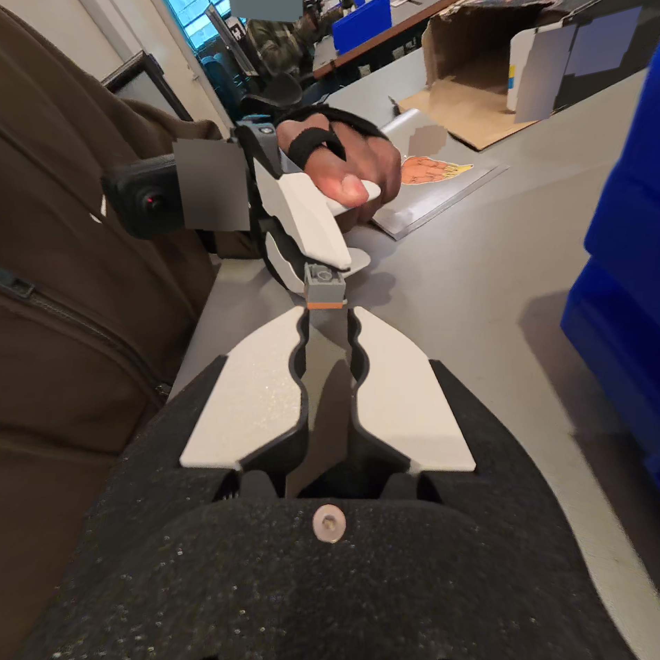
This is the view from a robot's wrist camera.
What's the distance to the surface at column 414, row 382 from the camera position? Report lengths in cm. ~8.6 centimeters
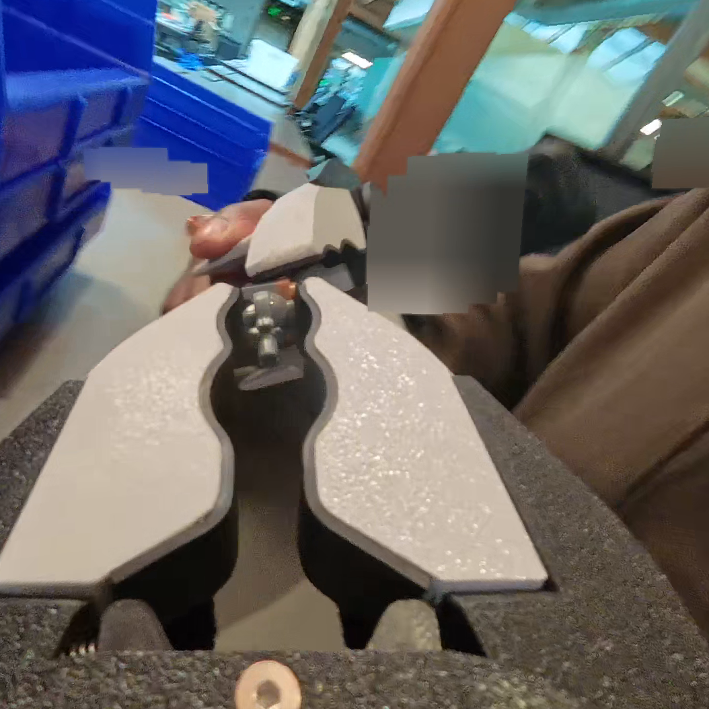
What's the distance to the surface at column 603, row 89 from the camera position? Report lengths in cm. ~410.1 centimeters
